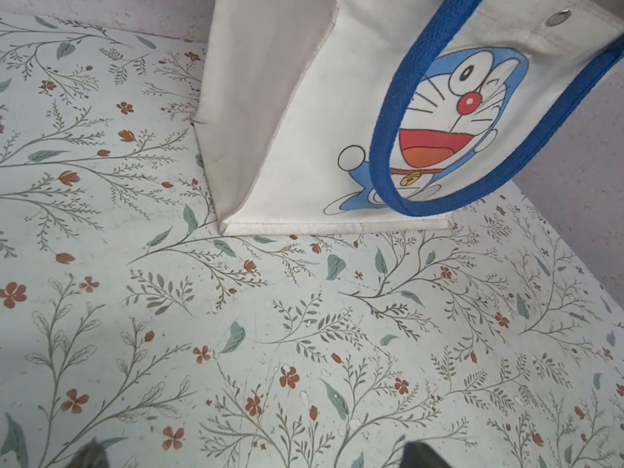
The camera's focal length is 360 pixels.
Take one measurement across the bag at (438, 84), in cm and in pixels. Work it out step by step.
Physical size ≈ 31.5 cm
Edge pixels: (202, 84), (594, 84)
Size in the image = 594 - 202 = 392 px
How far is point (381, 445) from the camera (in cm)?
27.1
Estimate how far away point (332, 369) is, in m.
0.29
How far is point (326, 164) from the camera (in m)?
0.29
